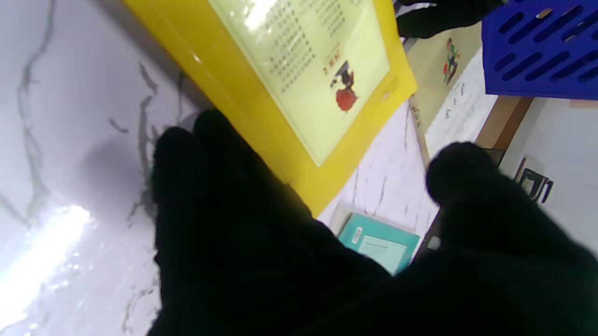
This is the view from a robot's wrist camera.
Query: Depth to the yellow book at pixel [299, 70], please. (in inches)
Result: Maybe 5 inches.
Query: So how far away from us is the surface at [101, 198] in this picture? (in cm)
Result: The camera is 10 centimetres from the surface at [101, 198].
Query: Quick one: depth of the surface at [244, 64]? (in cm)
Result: Roughly 12 centimetres.
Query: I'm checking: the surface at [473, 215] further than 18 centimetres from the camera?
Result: Nope
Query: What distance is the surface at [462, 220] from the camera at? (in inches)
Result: Looks like 3 inches.
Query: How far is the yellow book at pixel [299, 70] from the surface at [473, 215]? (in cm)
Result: Somewhere around 11 centimetres.
